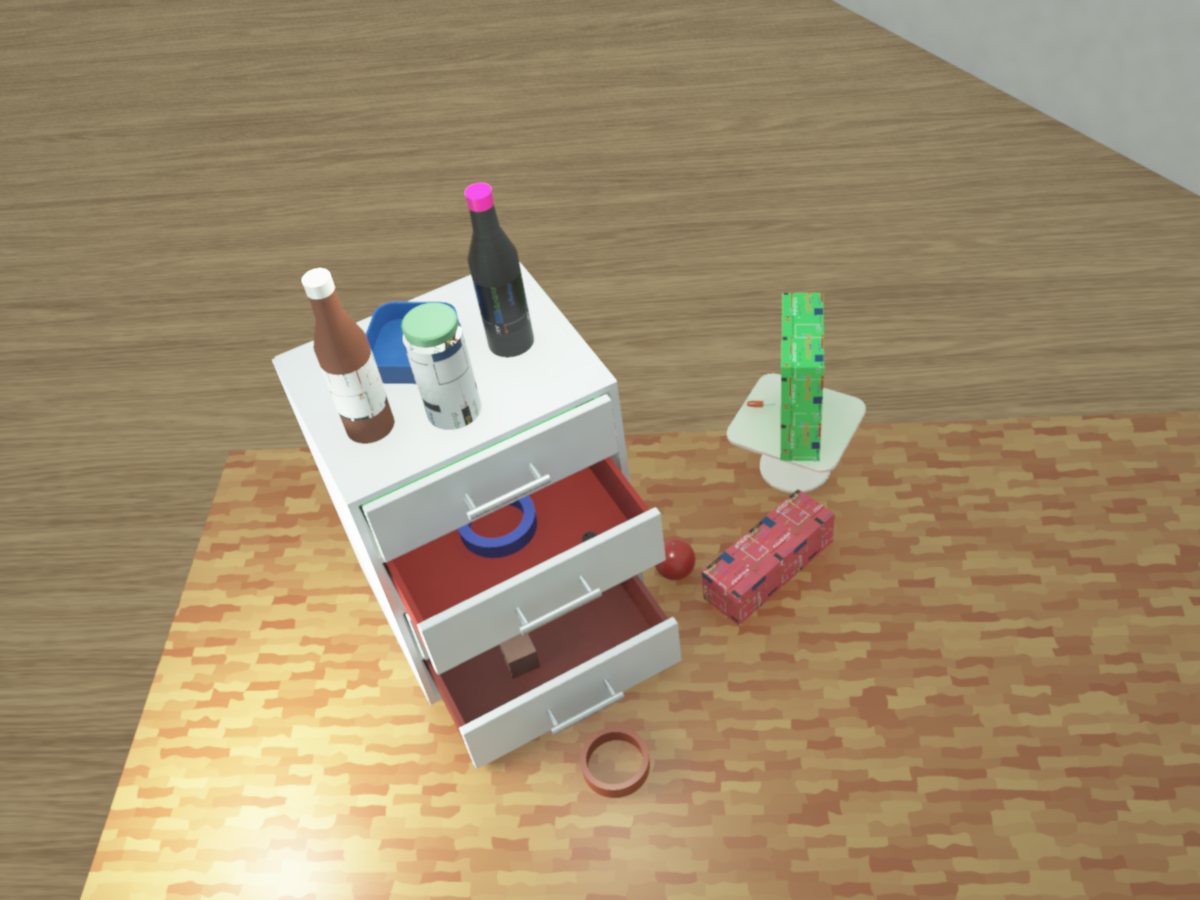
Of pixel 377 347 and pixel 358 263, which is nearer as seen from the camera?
pixel 377 347

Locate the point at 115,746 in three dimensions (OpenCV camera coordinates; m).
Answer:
(-1.042, 0.638, 2.542)

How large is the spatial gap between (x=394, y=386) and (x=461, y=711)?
1.593 feet

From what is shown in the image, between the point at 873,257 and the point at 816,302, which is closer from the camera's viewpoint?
the point at 816,302

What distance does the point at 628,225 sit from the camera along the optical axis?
11.679 feet

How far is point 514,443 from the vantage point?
1.399 meters

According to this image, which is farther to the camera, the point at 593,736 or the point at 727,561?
the point at 727,561

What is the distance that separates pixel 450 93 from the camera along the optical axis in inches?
164.13

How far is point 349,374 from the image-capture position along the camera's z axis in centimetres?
132.3

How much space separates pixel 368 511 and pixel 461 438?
139mm

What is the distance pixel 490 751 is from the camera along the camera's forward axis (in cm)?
158.0

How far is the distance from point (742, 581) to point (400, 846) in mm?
585

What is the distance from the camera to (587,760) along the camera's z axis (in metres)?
1.587

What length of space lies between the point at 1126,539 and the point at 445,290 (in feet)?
3.457

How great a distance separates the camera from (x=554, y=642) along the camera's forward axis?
171.3 centimetres

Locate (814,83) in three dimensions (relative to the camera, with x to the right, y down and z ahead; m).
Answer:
(0.719, -1.229, 3.966)

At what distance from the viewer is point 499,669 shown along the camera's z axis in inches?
66.63
